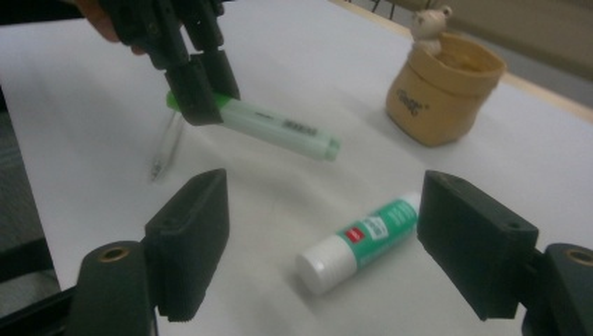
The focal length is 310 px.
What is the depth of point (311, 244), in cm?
20.1
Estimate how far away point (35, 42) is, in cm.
34.6
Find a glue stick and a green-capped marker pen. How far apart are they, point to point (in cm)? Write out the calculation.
Glue stick: pixel (327, 262), depth ≈ 16.6 cm
Green-capped marker pen: pixel (301, 137), depth ≈ 19.9 cm
Difference in the image plane ≈ 7.3 cm
Depth difference = 19.9 - 16.6 = 3.3 cm
Straight-line distance = sqrt(difference in the image plane^2 + depth difference^2) = sqrt(7.3^2 + 3.3^2) = 8.0 cm
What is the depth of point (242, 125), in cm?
20.5
